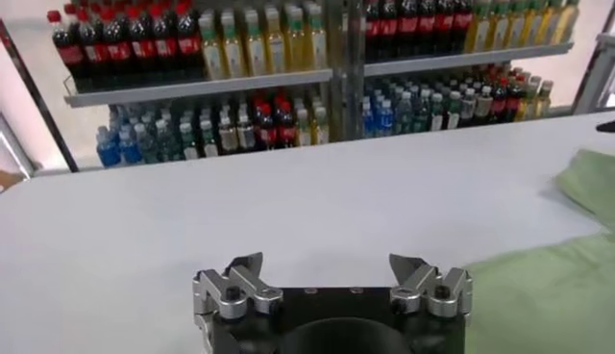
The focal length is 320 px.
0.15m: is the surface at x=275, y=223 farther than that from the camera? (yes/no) Yes.
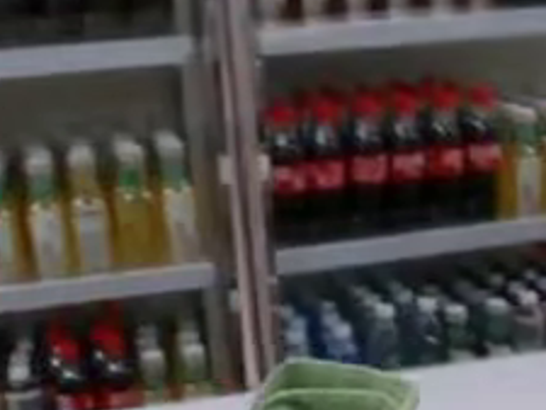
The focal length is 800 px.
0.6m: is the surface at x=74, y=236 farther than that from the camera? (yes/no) Yes.
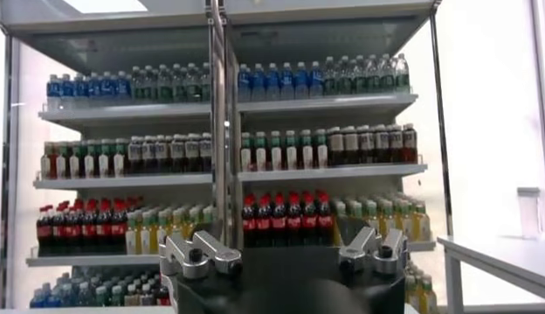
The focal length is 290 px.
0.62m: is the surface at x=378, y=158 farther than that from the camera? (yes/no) Yes.
